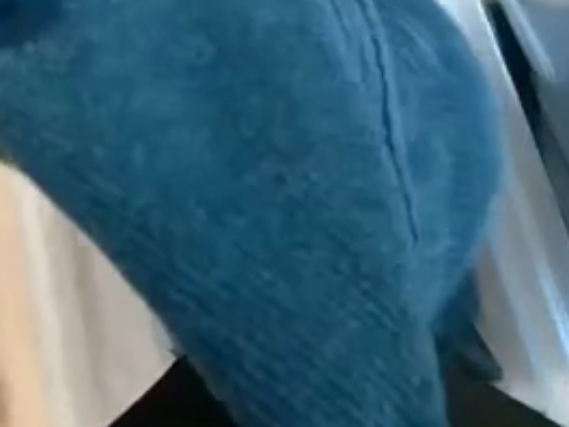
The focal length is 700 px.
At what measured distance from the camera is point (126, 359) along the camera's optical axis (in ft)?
1.367

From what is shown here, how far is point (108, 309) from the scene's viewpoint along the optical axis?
16.62 inches

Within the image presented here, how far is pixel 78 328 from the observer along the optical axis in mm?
423

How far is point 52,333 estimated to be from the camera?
0.425 meters

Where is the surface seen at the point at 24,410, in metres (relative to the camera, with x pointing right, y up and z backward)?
(-0.159, -0.120, -0.421)

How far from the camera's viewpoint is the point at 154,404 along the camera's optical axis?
64mm

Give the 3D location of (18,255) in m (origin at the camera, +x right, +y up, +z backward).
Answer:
(-0.170, -0.027, -0.436)

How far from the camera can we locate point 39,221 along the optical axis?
0.438 meters

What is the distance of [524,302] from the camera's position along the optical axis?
0.254m

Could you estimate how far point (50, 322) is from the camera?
427mm

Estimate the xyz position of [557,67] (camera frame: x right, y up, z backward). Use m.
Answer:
(0.100, 0.054, -0.262)

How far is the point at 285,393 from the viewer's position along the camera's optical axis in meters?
0.065
